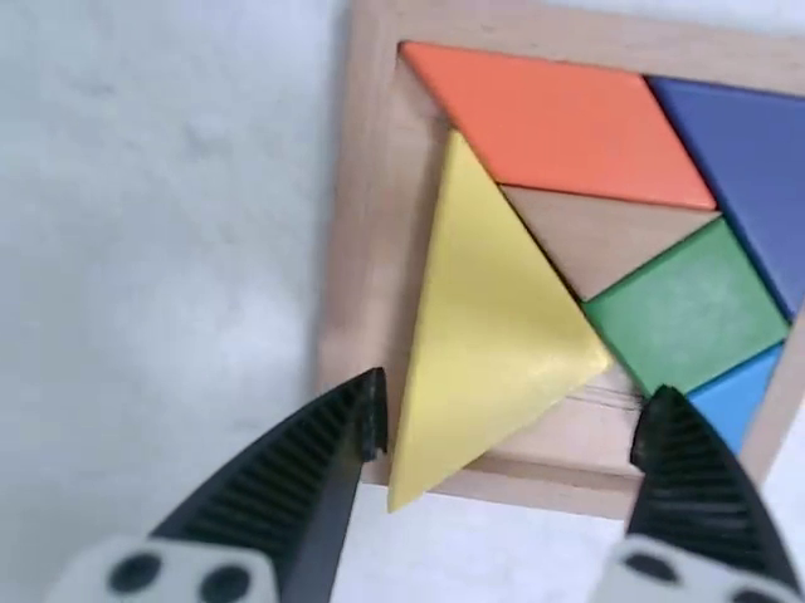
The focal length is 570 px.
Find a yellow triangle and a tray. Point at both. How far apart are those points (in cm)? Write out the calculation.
Yellow triangle: pixel (486, 327), depth ≈ 13.7 cm
Tray: pixel (364, 187), depth ≈ 13.2 cm
Difference in the image plane ≈ 4.4 cm
Depth difference = 13.7 − 13.2 = 0.5 cm
Distance = √(difference in the image plane² + depth difference²) = √(4.4² + 0.5²) = 4.4 cm
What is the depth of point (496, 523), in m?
0.172
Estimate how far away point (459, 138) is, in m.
0.122
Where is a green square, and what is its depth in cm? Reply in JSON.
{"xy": [684, 309], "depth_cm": 13.4}
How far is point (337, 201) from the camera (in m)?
0.133
